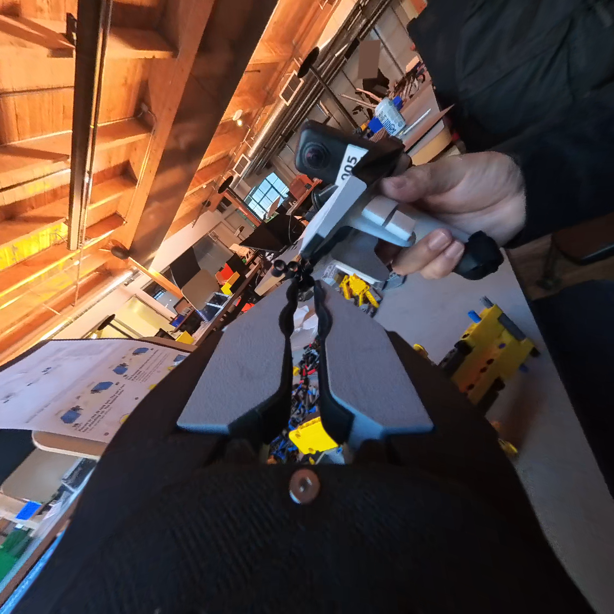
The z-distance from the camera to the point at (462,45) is 31.3in.
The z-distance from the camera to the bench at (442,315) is 11.1in.
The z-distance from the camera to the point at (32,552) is 44.1in.
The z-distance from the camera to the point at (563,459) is 5.6in.
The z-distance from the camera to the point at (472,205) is 7.8in.
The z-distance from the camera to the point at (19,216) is 144.7in.
